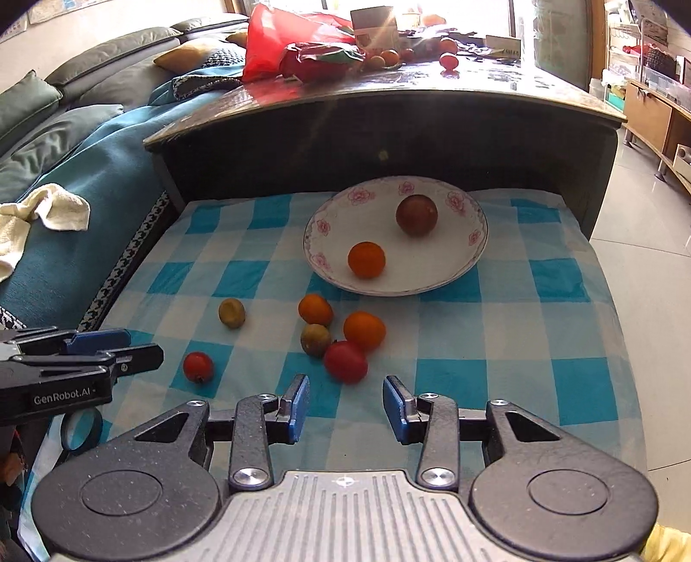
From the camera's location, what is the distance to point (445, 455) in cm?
6.4

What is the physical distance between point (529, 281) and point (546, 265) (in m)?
0.031

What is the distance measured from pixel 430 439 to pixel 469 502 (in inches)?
0.93

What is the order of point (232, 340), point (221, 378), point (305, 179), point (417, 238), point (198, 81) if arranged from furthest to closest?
point (198, 81)
point (305, 179)
point (417, 238)
point (232, 340)
point (221, 378)

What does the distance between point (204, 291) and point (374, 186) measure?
23.3 cm

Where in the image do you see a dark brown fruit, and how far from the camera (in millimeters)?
[416, 214], 301 millimeters

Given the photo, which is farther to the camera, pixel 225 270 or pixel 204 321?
pixel 225 270

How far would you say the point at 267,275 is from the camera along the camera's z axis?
341 millimetres

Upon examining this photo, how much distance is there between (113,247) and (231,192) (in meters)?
0.194

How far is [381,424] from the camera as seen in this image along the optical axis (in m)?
0.217

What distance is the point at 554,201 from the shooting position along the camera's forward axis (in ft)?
1.049

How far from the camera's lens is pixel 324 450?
0.698 ft

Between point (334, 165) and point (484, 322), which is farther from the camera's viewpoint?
point (334, 165)

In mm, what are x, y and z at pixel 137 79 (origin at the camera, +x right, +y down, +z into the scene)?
(-811, -877, 811)

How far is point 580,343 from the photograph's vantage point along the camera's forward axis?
213mm

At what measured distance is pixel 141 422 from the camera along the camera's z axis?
0.805ft

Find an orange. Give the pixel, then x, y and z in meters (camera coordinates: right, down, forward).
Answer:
(366,259), at (0.019, -0.041, 0.284)

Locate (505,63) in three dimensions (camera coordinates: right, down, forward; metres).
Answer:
(0.313, -0.472, 0.435)

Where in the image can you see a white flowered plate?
(436,276)

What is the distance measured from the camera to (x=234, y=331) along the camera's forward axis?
0.984 ft
